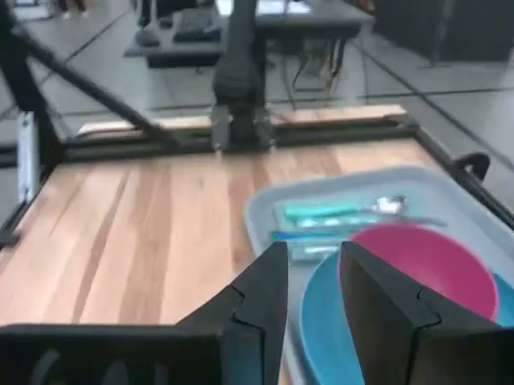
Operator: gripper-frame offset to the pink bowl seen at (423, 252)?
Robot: right by 6.0 inches, then down by 5.8 inches, then forward by 10.1 inches
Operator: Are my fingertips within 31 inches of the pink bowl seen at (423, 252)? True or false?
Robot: true
